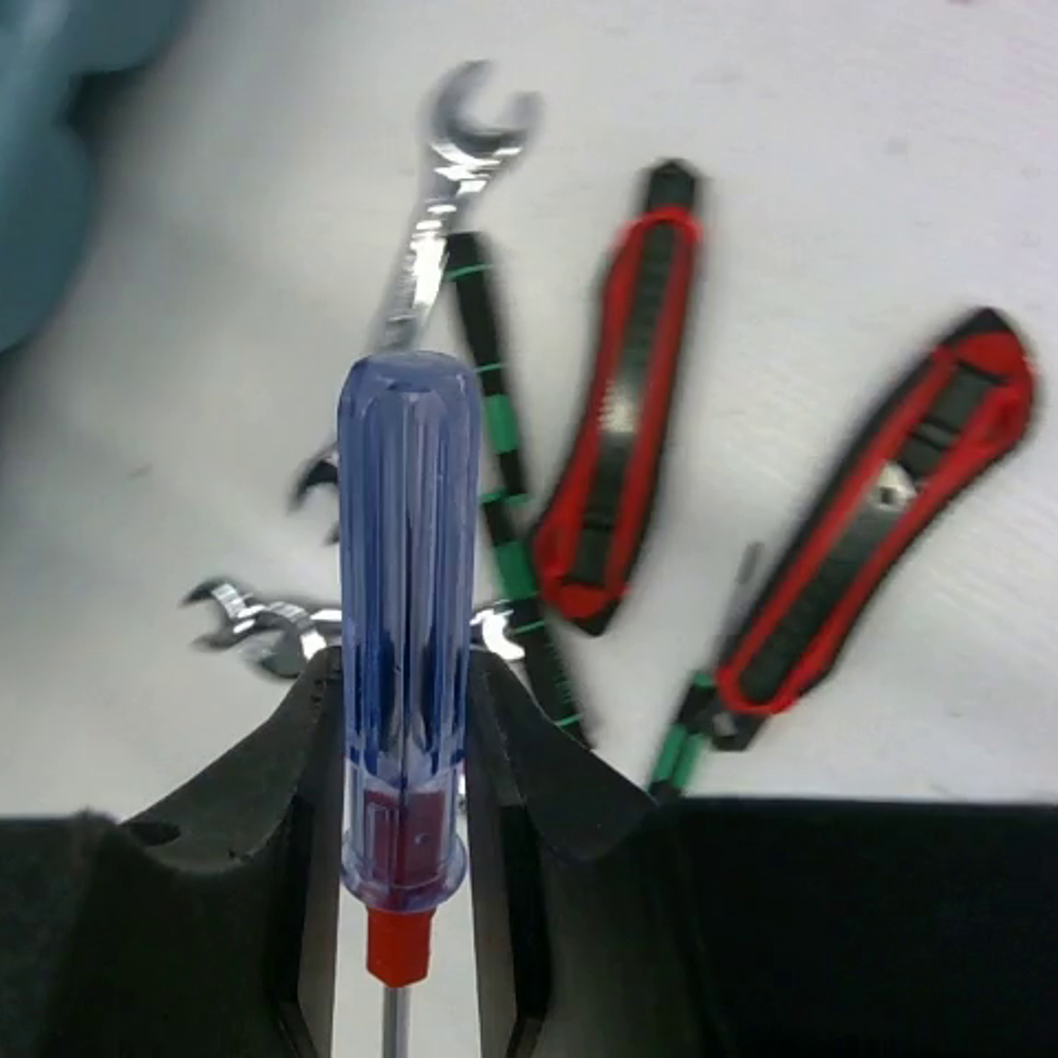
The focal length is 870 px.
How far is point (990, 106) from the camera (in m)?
0.27
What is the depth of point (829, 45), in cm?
27.7
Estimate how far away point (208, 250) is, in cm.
34.9
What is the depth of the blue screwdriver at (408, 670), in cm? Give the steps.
Real size: about 9.1 cm
Opposite edges: (408, 353), (408, 986)
Size in the image = 986 - 353 = 633 px
Distance from the camera = focal length * real size / size in the image = 870 * 9.1 / 633 = 12.5 cm
